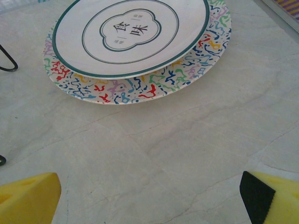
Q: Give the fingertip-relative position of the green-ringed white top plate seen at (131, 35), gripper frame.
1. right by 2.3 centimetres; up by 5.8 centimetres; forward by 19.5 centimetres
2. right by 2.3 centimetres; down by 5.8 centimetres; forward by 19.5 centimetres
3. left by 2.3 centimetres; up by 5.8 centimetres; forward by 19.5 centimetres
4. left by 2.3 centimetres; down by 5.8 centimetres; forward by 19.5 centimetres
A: 3
